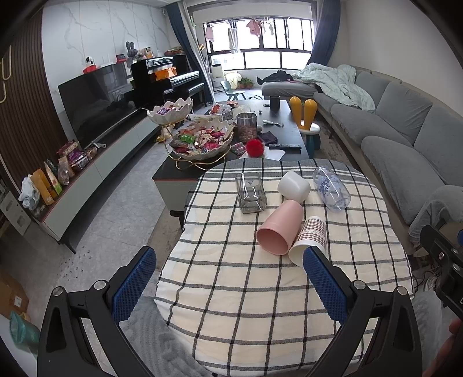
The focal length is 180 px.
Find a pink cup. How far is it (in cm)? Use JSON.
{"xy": [278, 230], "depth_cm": 30.9}
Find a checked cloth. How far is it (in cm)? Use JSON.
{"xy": [246, 312], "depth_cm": 27.1}
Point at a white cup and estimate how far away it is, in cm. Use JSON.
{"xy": [293, 186], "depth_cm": 41.3}
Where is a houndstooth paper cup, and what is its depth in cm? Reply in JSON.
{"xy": [312, 235], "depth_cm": 30.3}
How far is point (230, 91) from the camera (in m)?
2.696
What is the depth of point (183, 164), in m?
0.794
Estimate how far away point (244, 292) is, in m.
0.300
